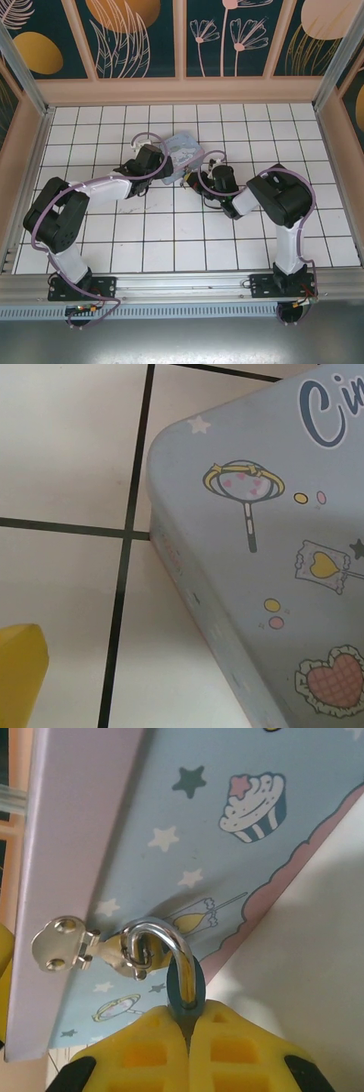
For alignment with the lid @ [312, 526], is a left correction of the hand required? no
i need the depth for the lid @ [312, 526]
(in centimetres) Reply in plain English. The lid @ [312, 526] sits about 9.9 centimeters away.
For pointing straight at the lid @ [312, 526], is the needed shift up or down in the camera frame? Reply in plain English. It has to go up to point at the lid @ [312, 526].
